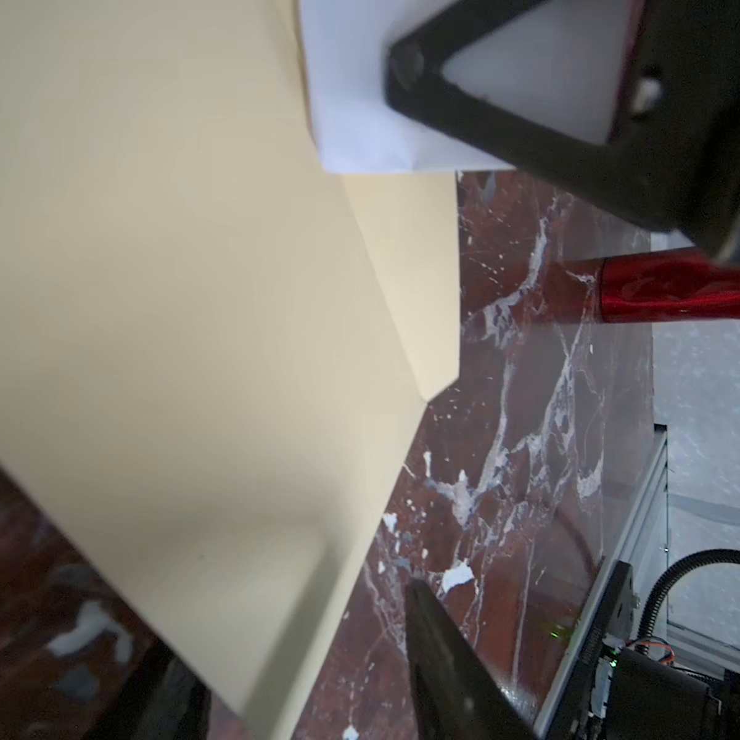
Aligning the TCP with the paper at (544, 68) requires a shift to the right.
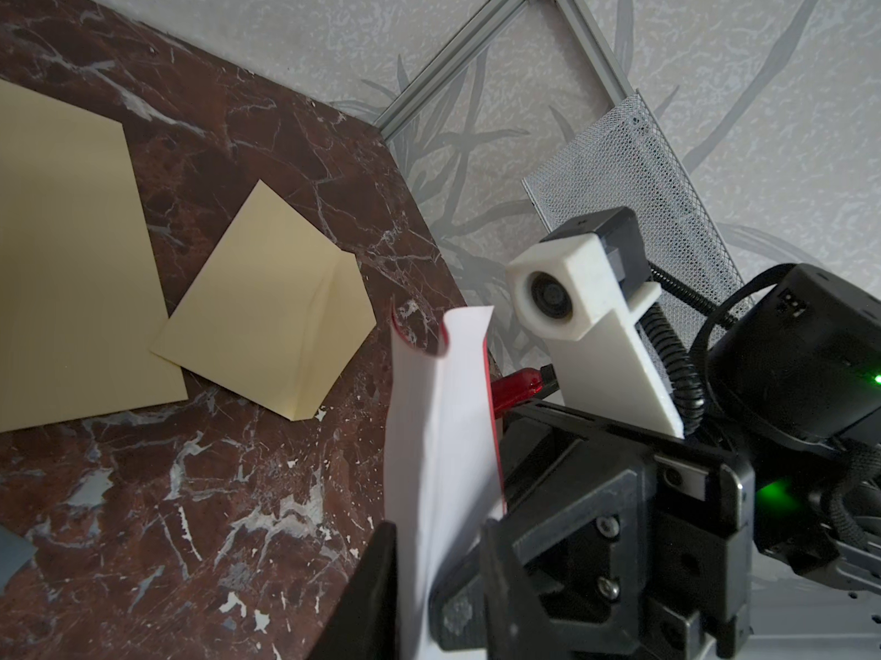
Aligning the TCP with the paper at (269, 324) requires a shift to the left.
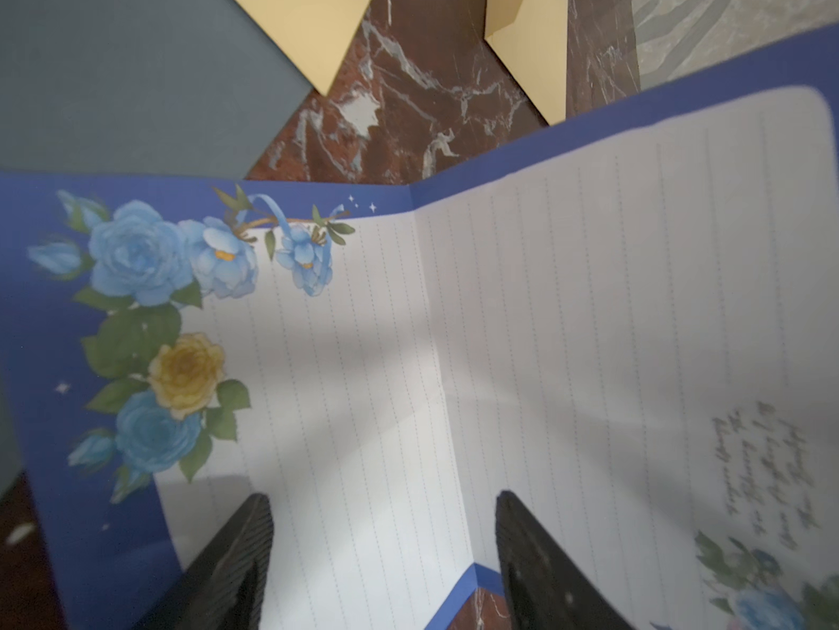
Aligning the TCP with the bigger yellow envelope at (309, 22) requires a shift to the left.
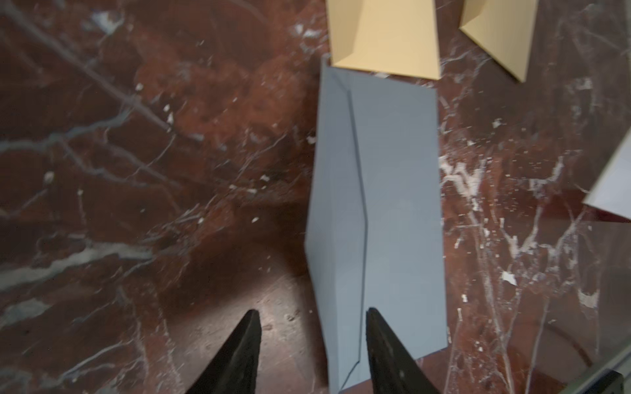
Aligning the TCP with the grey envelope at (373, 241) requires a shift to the right.
